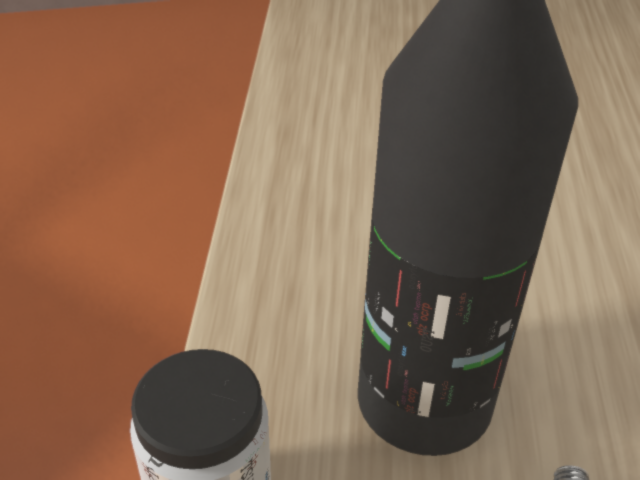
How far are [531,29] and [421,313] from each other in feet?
0.502

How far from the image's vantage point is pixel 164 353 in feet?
5.228

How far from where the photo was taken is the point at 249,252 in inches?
24.59

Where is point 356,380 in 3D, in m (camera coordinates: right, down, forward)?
(0.024, 0.092, 0.538)

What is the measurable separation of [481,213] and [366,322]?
0.416ft

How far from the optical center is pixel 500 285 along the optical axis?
0.400 metres

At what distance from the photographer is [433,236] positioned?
1.243 feet

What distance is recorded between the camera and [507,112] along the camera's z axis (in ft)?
1.100

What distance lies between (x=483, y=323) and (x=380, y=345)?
6.5 centimetres

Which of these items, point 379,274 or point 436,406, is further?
point 436,406

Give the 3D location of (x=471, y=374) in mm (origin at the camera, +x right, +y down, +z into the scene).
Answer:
(83, 73, 446)

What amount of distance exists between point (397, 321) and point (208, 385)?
4.10 inches

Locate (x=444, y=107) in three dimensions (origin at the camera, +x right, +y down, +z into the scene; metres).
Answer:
(0.052, -0.055, 0.340)

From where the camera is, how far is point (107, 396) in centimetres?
151.7

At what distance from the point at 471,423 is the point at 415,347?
8.1cm

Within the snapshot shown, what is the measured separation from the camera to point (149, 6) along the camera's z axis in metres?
2.625

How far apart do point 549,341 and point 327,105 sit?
0.324 meters

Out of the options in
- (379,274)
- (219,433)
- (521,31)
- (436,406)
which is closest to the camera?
(521,31)

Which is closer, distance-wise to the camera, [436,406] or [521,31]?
[521,31]

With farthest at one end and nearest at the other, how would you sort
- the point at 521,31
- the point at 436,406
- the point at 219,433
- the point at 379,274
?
the point at 436,406
the point at 379,274
the point at 219,433
the point at 521,31

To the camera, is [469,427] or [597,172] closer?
[469,427]

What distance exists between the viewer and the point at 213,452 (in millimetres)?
372

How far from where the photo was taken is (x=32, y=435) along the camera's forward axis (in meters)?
1.453
